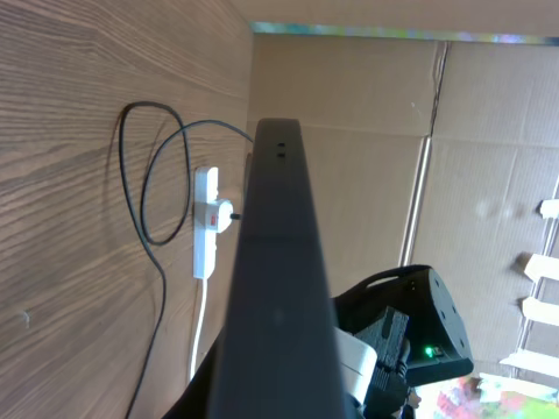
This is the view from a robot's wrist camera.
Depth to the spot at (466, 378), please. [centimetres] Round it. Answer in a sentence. Looking through the camera, the spot at (466, 378) is about 103 centimetres away.
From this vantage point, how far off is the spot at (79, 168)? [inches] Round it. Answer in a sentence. The depth of the spot at (79, 168) is 13 inches.
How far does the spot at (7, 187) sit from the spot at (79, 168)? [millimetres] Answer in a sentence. The spot at (79, 168) and the spot at (7, 187) sit about 82 millimetres from each other.
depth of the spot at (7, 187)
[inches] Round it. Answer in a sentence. The z-distance from the camera to the spot at (7, 187) is 10 inches.
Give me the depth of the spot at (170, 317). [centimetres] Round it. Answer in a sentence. The camera is separated from the spot at (170, 317) by 59 centimetres.
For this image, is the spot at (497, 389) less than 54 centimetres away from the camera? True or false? false
